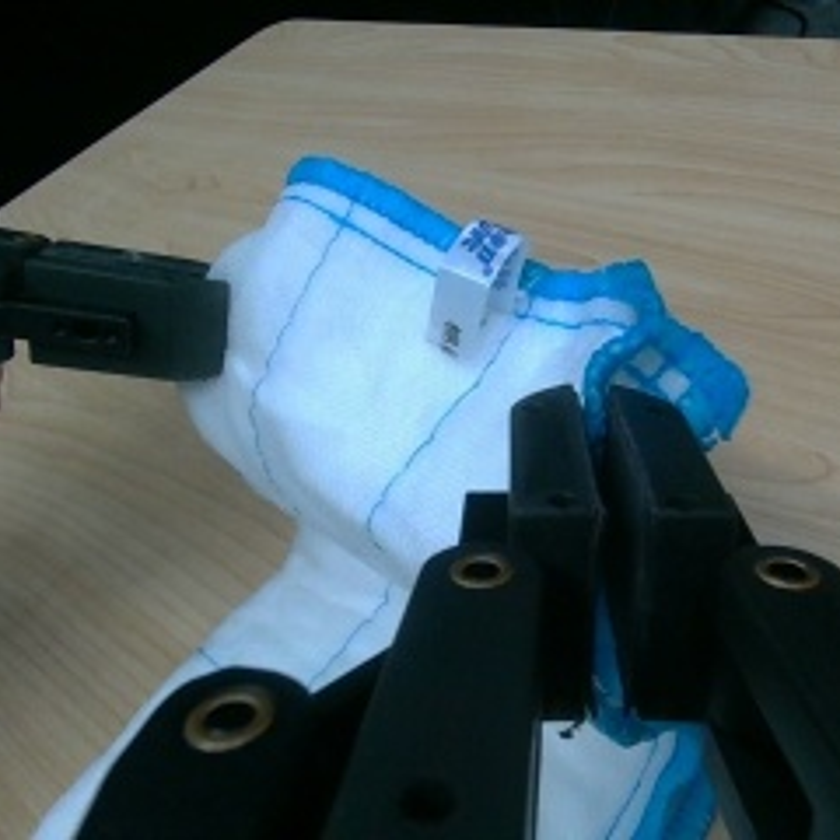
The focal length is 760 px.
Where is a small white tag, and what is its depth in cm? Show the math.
Location: (481, 267)
Endpoints: (458, 356), (492, 220)
Apparent size = √((492 - 458)² + (356 - 220)²) = 140 px
Actual size ≈ 2.3 cm
Depth = focal length · actual size / apparent size = 760 · 2.3 / 140 = 12.5 cm
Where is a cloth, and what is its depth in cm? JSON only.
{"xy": [358, 421], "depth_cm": 13.6}
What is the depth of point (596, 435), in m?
0.103
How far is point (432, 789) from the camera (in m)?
0.049
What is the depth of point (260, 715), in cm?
5.6
